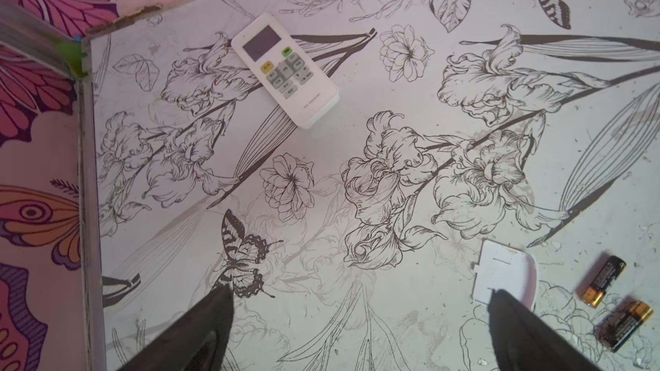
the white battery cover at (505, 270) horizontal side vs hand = right
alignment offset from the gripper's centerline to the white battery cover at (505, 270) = 12.5 cm to the right, 9.2 cm down
